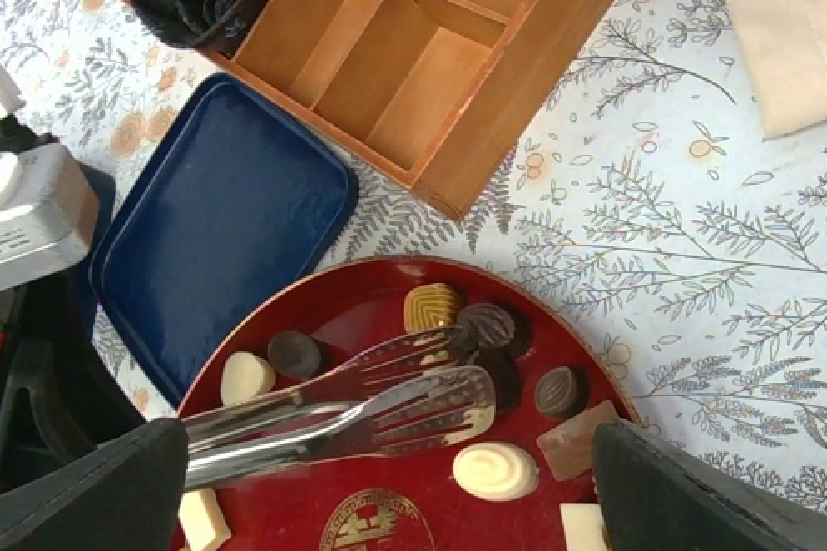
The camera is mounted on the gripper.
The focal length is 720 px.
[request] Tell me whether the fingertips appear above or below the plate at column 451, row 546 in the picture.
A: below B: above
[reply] B
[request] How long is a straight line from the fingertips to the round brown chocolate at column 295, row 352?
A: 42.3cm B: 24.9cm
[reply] B
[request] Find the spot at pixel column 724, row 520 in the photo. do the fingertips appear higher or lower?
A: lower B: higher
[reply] B
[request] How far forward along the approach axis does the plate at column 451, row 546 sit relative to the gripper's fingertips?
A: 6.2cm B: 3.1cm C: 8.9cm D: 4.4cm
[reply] A
